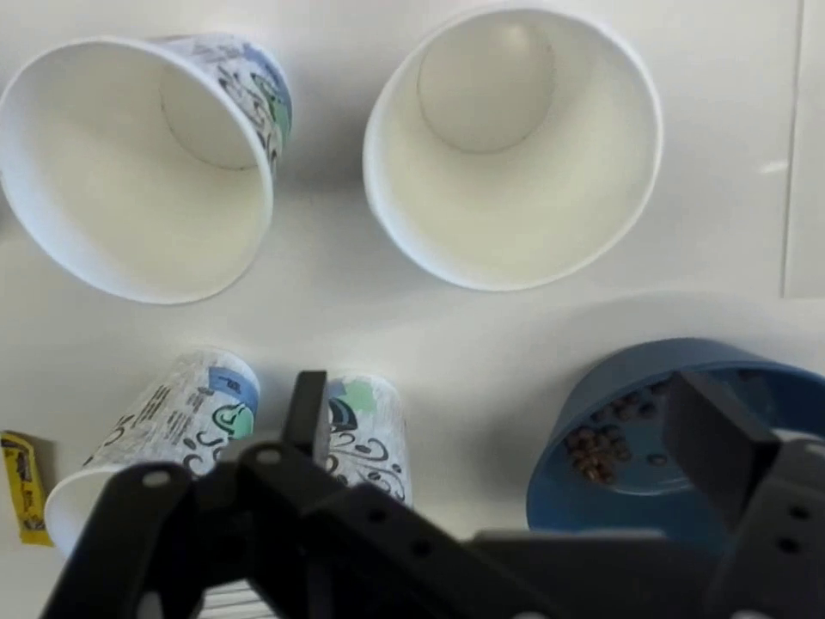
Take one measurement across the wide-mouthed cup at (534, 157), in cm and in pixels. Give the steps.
True span ~ 8.7 cm
Endpoints: (376, 104), (650, 196)
Span in pixels = sqrt((650 - 376)**2 + (196 - 104)**2) = 289 px
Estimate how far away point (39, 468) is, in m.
0.443
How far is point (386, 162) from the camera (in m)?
0.205
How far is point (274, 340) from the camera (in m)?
0.373
